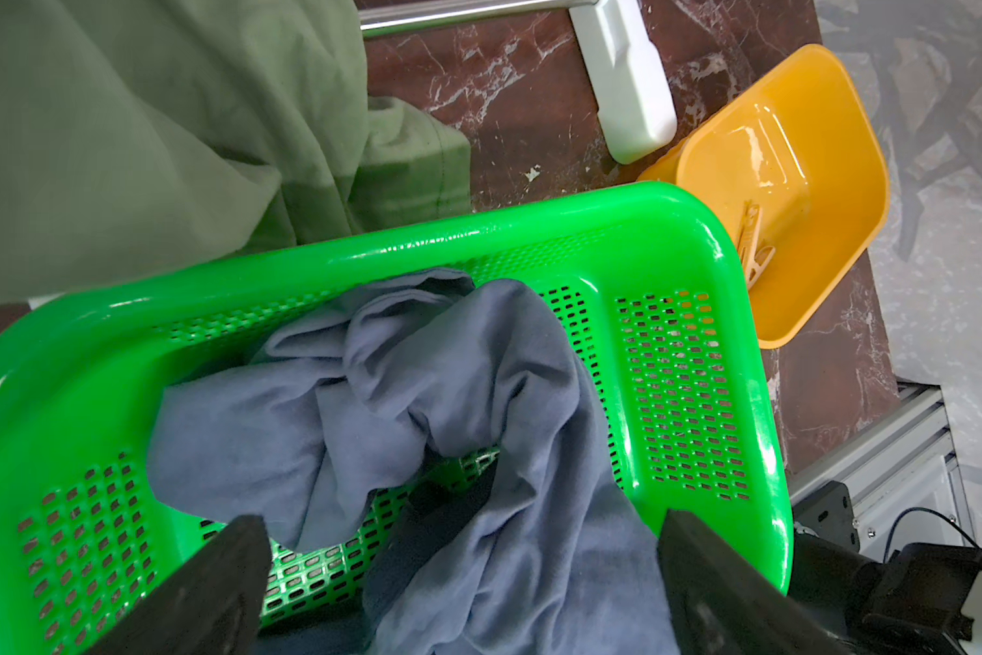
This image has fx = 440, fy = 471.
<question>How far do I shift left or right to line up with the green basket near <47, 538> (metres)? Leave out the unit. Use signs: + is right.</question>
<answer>-0.152</answer>
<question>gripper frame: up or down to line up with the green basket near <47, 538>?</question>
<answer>down</answer>
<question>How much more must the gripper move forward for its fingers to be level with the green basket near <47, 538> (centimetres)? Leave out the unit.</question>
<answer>4.1</answer>
